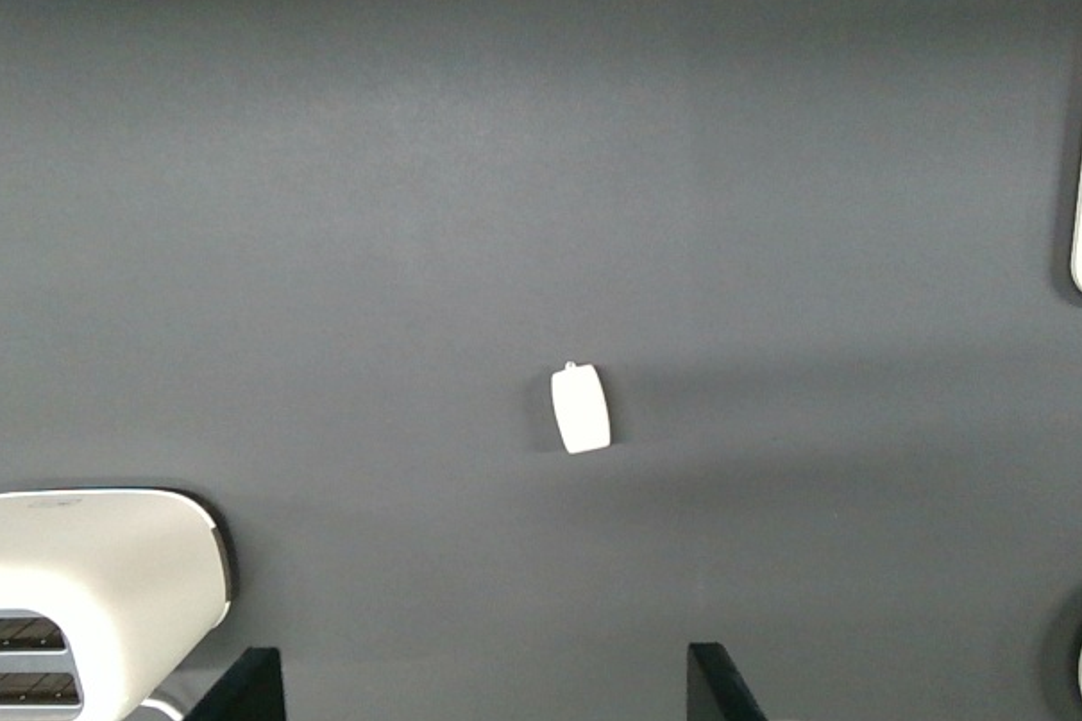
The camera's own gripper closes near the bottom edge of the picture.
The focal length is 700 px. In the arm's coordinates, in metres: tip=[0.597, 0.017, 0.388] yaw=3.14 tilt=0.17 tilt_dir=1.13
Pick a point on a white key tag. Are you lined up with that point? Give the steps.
White key tag: pixel (582, 408)
Going straight down, the gripper lands at: (552, 394)
Gap right in the image ≈ 0.022 m
Gap up in the image ≈ -0.010 m
Image right, in the arm's axes = (cos(yaw), sin(yaw)) = (cos(3.14), sin(3.14)) = (-1.000, 0.002)
Image up, in the arm's axes = (-sin(yaw), cos(yaw)) = (-0.002, -1.000)
Move = gap right * image right + gap up * image up = 0.022 * (-1.000, 0.002) + (-0.010) * (-0.002, -1.000) = (-0.022, 0.010) m
Target = tip + move = (0.597, 0.017) + (-0.022, 0.010) = (0.575, 0.027) m
Length of the move = sqrt((-0.022)^2 + 0.010^2) = 0.024 m
Lined up (within 0.02 m)? 0.024 >= 0.02, so no
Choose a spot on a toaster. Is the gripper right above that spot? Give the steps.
Toaster: pixel (79, 600)
Going straight down, the gripper lands at: (552, 394)
Gap right in the image ≈ -0.297 m
Gap up in the image ≈ -0.104 m
Image right, in the arm's axes = (cos(yaw), sin(yaw)) = (cos(3.14), sin(3.14)) = (-1.000, 0.002)
Image up, in the arm's axes = (-sin(yaw), cos(yaw)) = (-0.002, -1.000)
Move = gap right * image right + gap up * image up = -0.297 * (-1.000, 0.002) + (-0.104) * (-0.002, -1.000) = (0.297, 0.103) m
Target = tip + move = (0.597, 0.017) + (0.297, 0.103) = (0.894, 0.120) m
Length of the move = sqrt(0.297^2 + 0.103^2) = 0.314 m
Lined up (within 0.02 m)? 0.314 >= 0.02, so no
